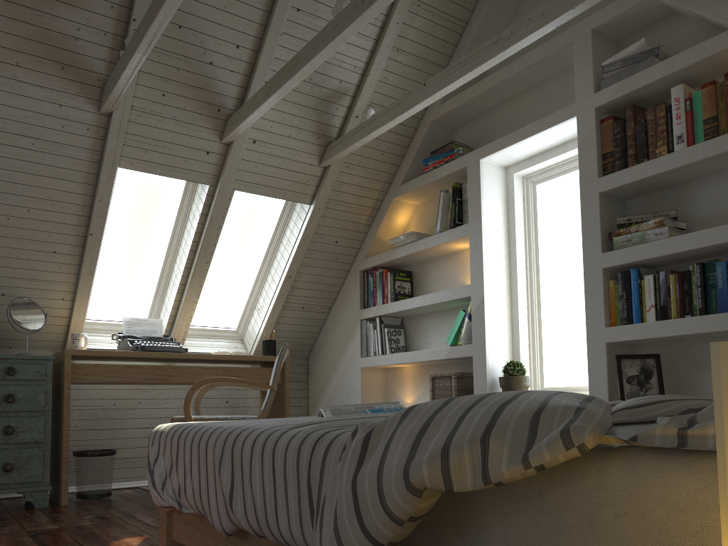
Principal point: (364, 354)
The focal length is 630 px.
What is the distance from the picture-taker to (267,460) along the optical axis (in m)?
1.08

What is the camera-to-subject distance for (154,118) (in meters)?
3.06

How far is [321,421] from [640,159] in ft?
6.90

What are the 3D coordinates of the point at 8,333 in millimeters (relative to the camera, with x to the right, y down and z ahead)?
(-2002, -116, 3524)

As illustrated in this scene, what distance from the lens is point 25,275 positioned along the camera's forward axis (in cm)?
333

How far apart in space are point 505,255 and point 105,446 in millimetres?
2636

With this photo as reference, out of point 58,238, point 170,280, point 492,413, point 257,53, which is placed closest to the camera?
point 492,413

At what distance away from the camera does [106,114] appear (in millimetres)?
2947

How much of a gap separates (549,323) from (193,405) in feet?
7.70

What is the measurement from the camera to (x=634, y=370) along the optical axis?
253cm

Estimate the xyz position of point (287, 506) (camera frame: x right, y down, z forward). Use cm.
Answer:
(-12, 25, 102)

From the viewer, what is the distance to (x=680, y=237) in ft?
7.91

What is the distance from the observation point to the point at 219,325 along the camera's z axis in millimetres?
4471

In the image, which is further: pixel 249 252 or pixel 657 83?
pixel 249 252

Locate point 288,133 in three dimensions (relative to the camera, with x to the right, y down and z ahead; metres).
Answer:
(-0.41, -1.20, 3.41)

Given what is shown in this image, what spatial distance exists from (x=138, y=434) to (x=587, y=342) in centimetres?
276

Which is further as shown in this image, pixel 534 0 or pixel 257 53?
pixel 534 0

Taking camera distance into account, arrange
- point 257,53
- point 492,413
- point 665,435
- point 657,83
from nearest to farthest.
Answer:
point 665,435
point 492,413
point 657,83
point 257,53

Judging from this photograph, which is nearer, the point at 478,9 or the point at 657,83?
the point at 657,83

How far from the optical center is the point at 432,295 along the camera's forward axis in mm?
3582

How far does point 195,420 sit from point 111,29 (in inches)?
69.2

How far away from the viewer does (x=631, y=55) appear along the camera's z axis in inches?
102

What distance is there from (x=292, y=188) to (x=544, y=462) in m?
3.29
